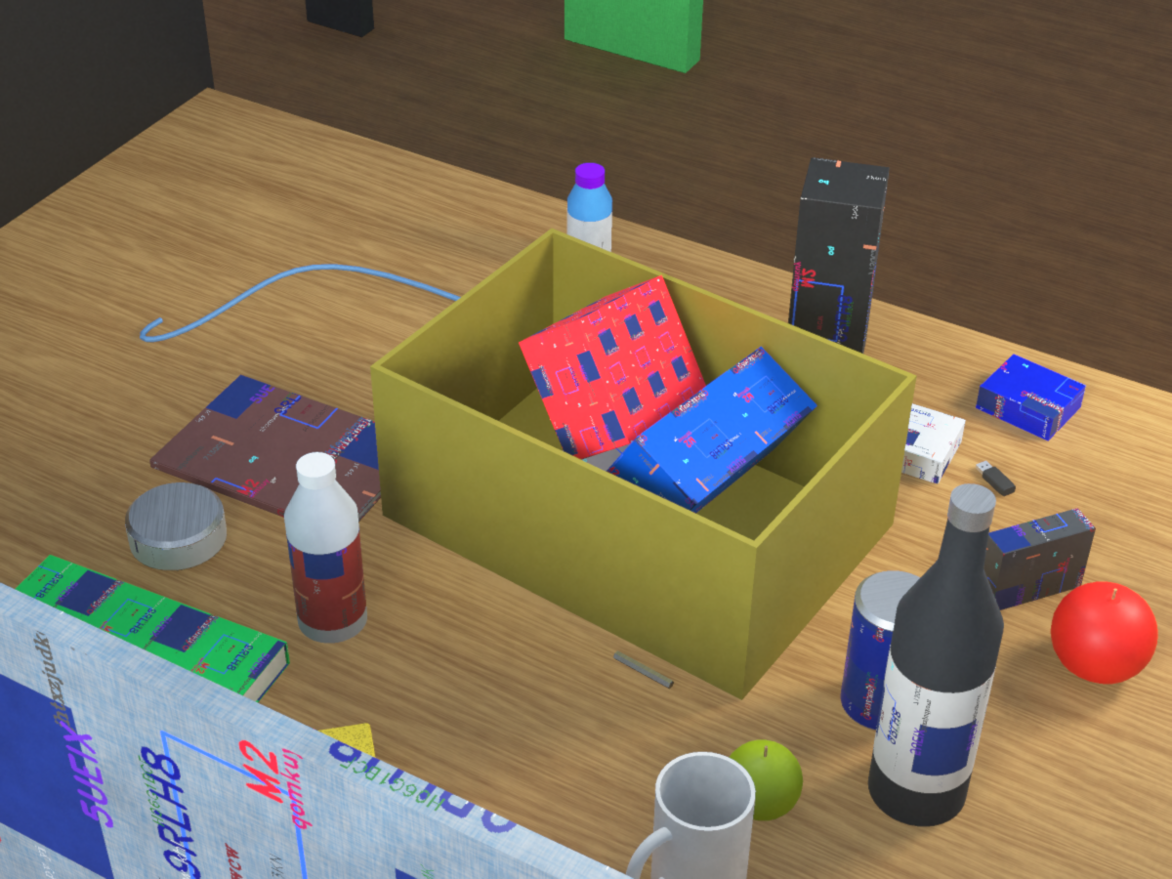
Input: Relative to the camera, is the point at 534,398 farther off than the box at 613,368?
Output: yes
Input: depth of the point at 754,200 relative to the point at 1059,796, how much more
Tell me briefly.
Output: Roughly 2.19 m farther from the camera.
Input: what is distance between the can at 176,526 and the box at 613,368
Tell me briefly.
Output: 0.41 m or so.
Input: Between the point at 432,480 and the point at 481,77, which is nearer the lens? Tell me briefly.
Output: the point at 432,480
Input: In this picture, how far from the camera is the can at 176,526? Tell me briefly.
Output: 1.60 m or so.
Input: quick q: the point at 641,534 under 3 m from the cam?
Output: yes
Input: Along the viewing direction, how far away is the point at 1159,785? Tell me briefly.
Output: The camera is 1.43 m from the point at 1159,785.
Input: So how far is the point at 754,200 from the point at 1059,796? Tell me briefly.
Output: Close to 2.32 m.
